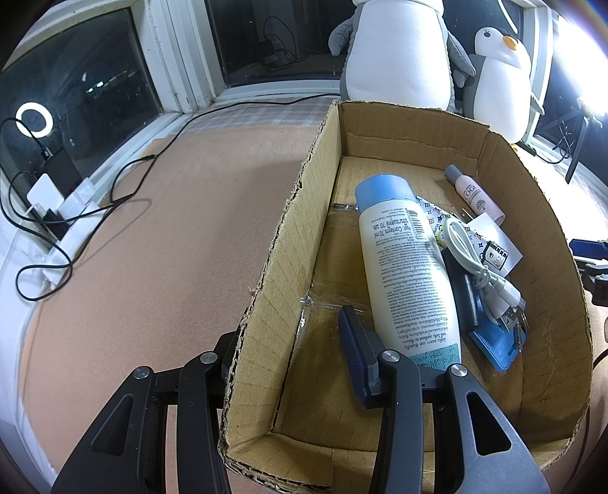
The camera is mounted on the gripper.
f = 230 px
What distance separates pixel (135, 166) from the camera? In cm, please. 29.8cm
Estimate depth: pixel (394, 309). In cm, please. 10.4cm
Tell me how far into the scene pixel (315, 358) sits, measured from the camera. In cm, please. 11.7cm
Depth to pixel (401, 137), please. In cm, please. 19.4cm
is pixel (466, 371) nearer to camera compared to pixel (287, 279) yes
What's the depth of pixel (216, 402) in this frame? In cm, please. 6.4cm
